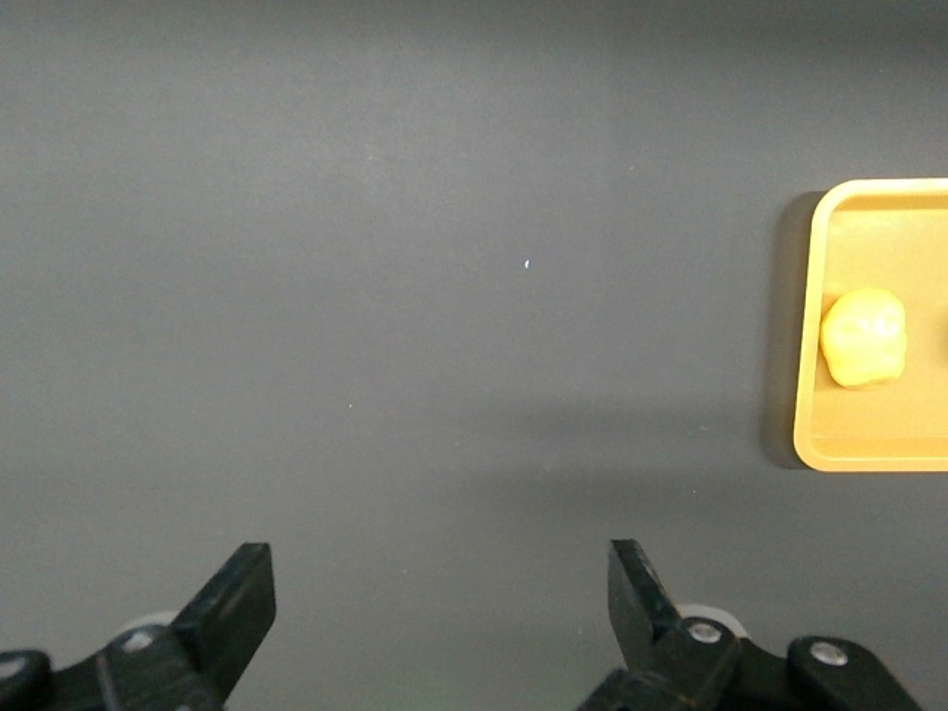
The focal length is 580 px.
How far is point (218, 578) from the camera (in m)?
0.129
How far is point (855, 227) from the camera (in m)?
0.520
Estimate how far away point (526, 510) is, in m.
0.580
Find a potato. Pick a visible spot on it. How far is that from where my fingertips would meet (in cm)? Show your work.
Where the fingertips would meet: at (442, 578), depth ~ 16.4 cm
Potato: at (862, 336), depth ~ 48.7 cm
Forward = object depth - fingertip depth = 48.7 - 16.4 = 32.3 cm
Right of the fingertips ~ 33.9 cm
Down from the fingertips ~ -8.4 cm
Total distance = sqrt(forward**2 + right**2 + down**2) = sqrt(32.3**2 + 33.9**2 + (-8.4)**2) = 47.6 cm
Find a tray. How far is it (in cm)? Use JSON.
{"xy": [808, 428], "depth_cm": 53.0}
